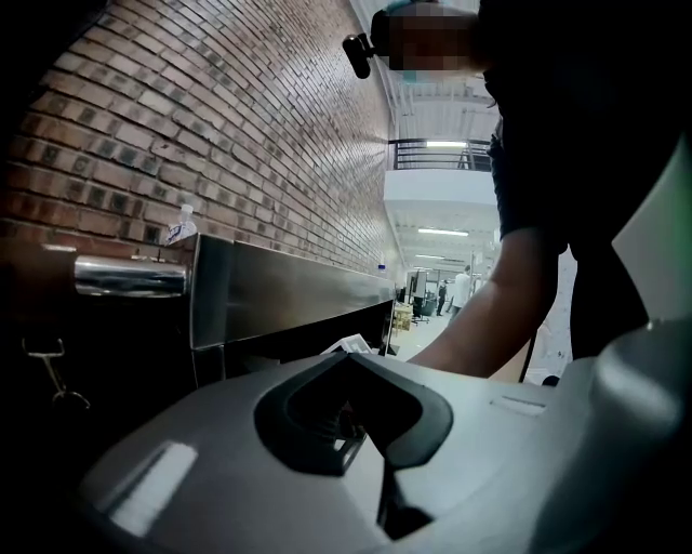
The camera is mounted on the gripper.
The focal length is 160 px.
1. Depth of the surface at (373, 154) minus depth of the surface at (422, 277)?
About -9.5 feet.
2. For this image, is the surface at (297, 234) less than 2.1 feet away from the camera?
No.
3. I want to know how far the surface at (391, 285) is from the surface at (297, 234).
About 1.8 feet.
